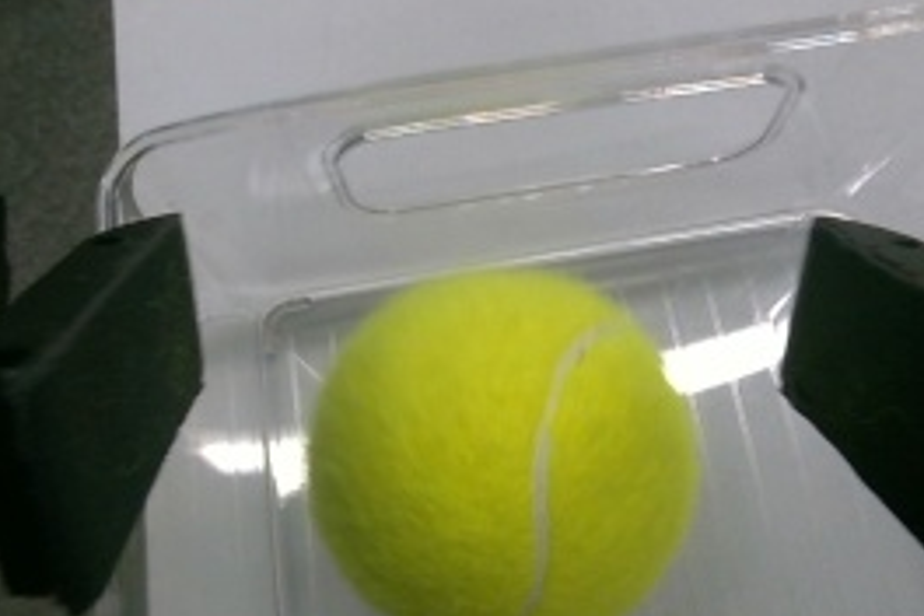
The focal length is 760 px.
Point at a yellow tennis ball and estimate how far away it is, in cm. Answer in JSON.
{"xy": [502, 463], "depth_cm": 11.2}
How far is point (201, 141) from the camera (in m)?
0.132
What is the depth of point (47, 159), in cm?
100.4
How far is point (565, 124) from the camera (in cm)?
20.6
